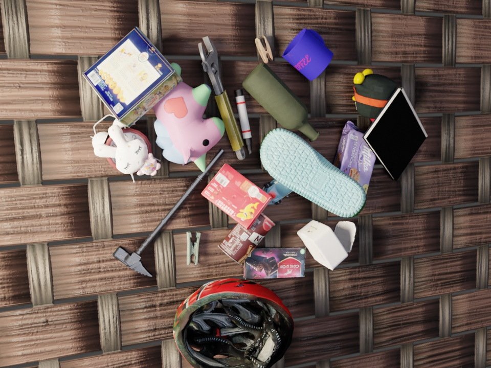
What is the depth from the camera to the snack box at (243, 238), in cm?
106.0
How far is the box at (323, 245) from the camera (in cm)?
111.4
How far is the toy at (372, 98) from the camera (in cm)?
111.8
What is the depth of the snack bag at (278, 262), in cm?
112.0
